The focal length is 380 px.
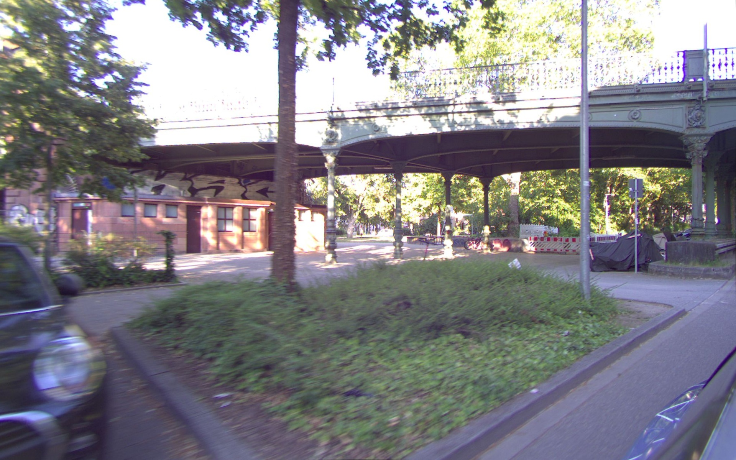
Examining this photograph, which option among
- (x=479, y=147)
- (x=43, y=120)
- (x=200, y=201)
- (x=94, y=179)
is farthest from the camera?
(x=200, y=201)

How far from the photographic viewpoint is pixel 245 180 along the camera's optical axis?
24.3 m

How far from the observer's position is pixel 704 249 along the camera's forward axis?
11.7m

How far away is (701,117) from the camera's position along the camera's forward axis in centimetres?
1336

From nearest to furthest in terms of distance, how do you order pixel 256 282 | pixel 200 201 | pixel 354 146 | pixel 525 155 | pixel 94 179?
1. pixel 256 282
2. pixel 94 179
3. pixel 354 146
4. pixel 200 201
5. pixel 525 155

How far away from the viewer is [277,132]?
536 cm

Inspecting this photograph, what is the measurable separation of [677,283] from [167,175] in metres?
22.8

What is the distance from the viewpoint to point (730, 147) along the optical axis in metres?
19.0

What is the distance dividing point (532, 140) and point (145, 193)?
20.2 m

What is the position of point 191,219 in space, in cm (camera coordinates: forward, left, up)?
(1947, 876, 28)

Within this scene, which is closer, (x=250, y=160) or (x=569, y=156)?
(x=569, y=156)

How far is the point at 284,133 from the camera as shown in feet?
17.7

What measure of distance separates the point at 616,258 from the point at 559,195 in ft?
73.1

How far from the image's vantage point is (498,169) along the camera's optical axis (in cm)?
2442

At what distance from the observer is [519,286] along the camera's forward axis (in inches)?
250

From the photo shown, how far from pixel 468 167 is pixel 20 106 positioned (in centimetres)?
2198

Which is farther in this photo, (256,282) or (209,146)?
(209,146)

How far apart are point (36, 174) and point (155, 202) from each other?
9.34 meters

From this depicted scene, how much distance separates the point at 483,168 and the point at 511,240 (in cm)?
549

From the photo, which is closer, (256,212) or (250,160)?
(256,212)

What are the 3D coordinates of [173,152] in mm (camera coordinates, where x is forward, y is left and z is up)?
(21438, 10690, 3943)

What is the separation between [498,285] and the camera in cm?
646

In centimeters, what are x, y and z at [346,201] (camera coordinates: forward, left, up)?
(5620, 245, 343)
